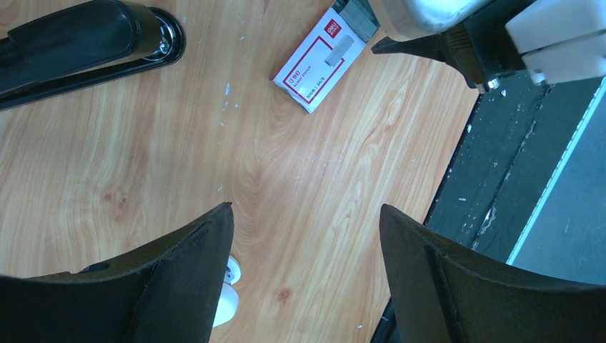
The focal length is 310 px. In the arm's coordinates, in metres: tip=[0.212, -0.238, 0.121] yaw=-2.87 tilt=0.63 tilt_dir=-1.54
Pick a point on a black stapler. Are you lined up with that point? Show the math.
Black stapler: pixel (106, 39)
Spot straight below the gripper: (282, 157)
Gap right in the image ~ -0.093 m
Gap up in the image ~ 0.079 m
Image right, in the arm's axes = (cos(yaw), sin(yaw)) = (cos(-2.87), sin(-2.87)) = (-0.963, -0.268)
Image up, in the arm's axes = (-sin(yaw), cos(yaw)) = (0.268, -0.963)
Move = gap right * image right + gap up * image up = -0.093 * (-0.963, -0.268) + 0.079 * (0.268, -0.963) = (0.111, -0.051) m
Goal = tip + move = (0.212, -0.238) + (0.111, -0.051) = (0.323, -0.289) m
Distance to move = sqrt(0.111**2 + (-0.051)**2) = 0.122 m
Lined up (within 0.02 m)? 0.122 >= 0.02, so no
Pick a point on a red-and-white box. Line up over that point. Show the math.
Red-and-white box: pixel (331, 48)
Spot straight below the gripper: (282, 157)
Gap right in the image ~ 0.036 m
Gap up in the image ~ 0.085 m
Image right, in the arm's axes = (cos(yaw), sin(yaw)) = (cos(-2.87), sin(-2.87)) = (-0.963, -0.268)
Image up, in the arm's axes = (-sin(yaw), cos(yaw)) = (0.268, -0.963)
Move = gap right * image right + gap up * image up = 0.036 * (-0.963, -0.268) + 0.085 * (0.268, -0.963) = (-0.012, -0.092) m
Goal = tip + move = (0.212, -0.238) + (-0.012, -0.092) = (0.200, -0.330) m
Distance to move = sqrt((-0.012)**2 + (-0.092)**2) = 0.093 m
Lined up already (within 0.02 m)? 0.093 >= 0.02, so no
